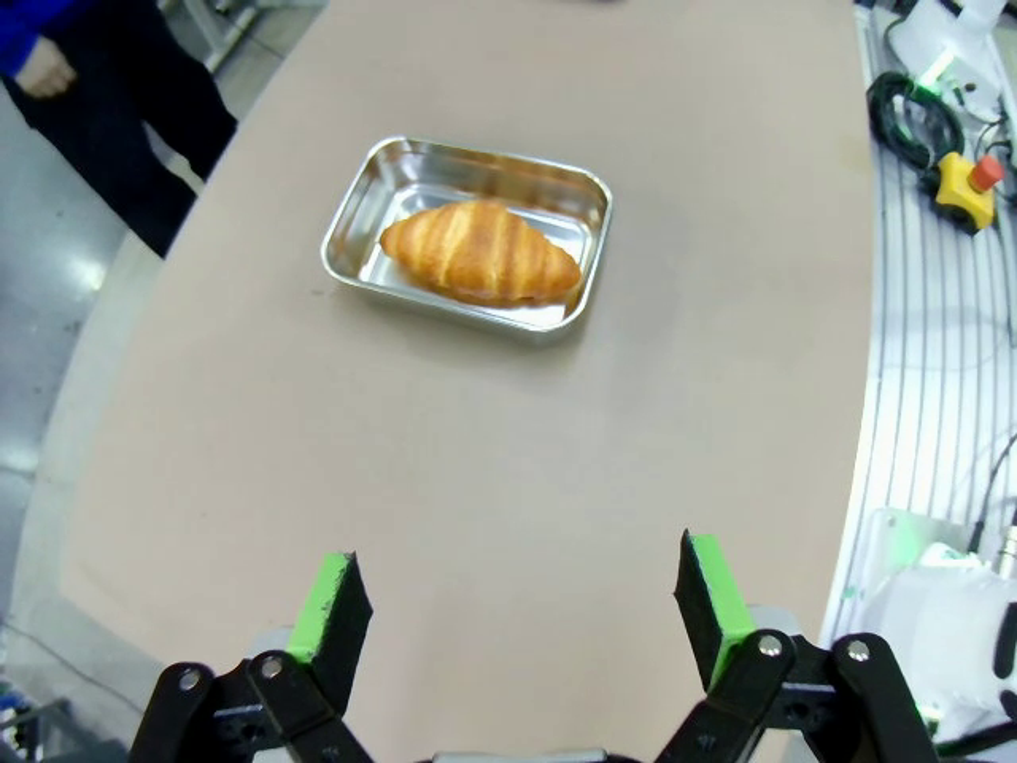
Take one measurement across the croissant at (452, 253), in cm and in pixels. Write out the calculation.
True span ≈ 12.9 cm
Edge pixels: (388, 253), (566, 253)
Span in pixels = 566 - 388 = 178 px
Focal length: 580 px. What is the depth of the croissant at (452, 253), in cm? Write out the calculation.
Distance from the camera = focal length × true span / span in pixels = 580 × 12.9 / 178 = 42.0 cm
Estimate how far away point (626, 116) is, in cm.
46.5
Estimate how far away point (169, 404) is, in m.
0.414
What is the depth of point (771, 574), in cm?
36.0
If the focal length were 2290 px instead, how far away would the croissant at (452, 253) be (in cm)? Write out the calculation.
Distance from the camera = focal length × true span / span in pixels = 2290 × 12.9 / 178 = 166.0 cm
